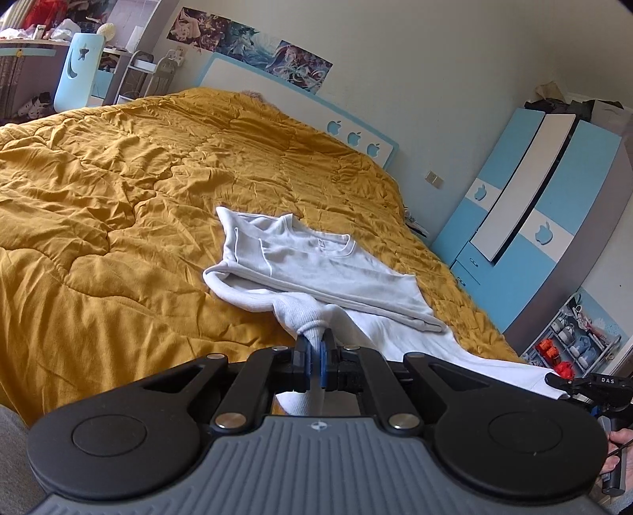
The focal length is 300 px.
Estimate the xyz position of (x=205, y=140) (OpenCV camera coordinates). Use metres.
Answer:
(-0.448, -0.495, 1.053)

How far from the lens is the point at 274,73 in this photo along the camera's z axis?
173.5 cm

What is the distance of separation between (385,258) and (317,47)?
1.742m

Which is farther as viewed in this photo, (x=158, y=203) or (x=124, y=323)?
(x=158, y=203)

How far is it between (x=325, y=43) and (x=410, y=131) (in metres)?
0.943

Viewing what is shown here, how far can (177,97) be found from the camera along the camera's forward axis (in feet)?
4.023

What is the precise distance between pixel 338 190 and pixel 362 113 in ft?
3.031

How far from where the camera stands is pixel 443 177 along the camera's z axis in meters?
2.310

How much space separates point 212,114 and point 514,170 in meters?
2.183

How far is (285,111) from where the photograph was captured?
184.5 centimetres

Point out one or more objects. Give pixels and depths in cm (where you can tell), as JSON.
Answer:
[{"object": "white sweatshirt", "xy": [316, 273], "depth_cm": 52.9}, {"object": "headboard", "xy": [300, 115]}, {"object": "mustard-yellow bed cover", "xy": [99, 206], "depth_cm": 33.3}]

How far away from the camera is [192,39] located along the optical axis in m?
1.493

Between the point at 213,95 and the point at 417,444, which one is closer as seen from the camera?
the point at 417,444

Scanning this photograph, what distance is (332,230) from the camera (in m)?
0.757

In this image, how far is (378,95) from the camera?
190.8 cm

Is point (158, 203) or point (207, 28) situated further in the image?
point (207, 28)

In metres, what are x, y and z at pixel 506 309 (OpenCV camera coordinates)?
(1.237, 0.294, 1.646)

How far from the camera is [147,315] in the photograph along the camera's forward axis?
0.229m
